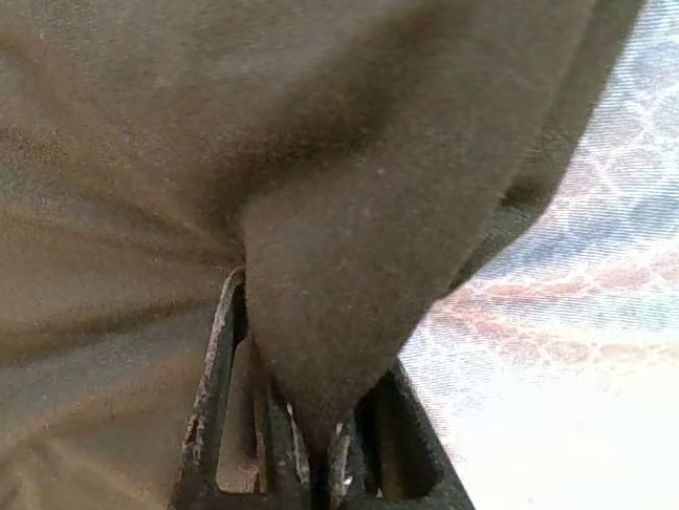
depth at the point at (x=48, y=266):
5 inches
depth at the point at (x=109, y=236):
5 inches
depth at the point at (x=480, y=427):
5 inches
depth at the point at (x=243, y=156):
4 inches
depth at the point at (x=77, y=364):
5 inches
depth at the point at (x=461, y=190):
4 inches
